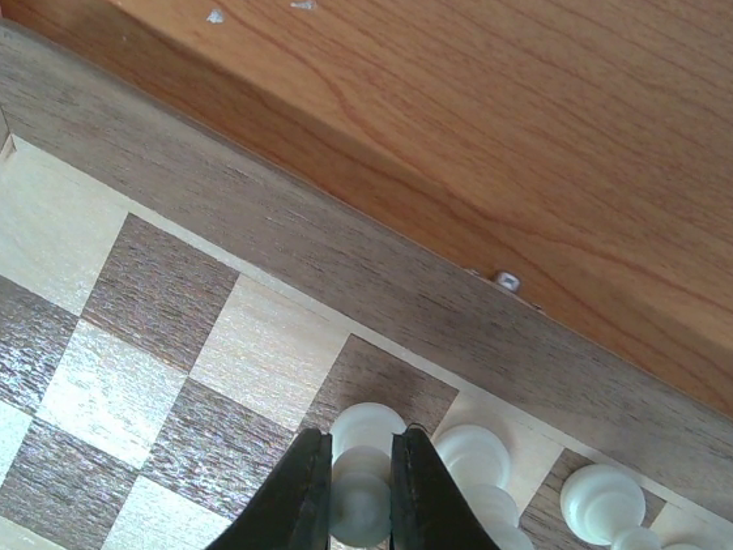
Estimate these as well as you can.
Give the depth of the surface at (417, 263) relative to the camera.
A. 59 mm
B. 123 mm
B
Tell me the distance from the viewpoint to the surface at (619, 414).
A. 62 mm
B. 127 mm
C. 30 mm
B
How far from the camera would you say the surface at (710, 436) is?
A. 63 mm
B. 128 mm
B
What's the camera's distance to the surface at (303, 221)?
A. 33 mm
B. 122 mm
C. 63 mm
B
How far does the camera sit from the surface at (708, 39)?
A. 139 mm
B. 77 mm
A
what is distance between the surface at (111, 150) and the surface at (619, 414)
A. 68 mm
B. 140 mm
B
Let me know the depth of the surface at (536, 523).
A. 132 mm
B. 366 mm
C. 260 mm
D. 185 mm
A
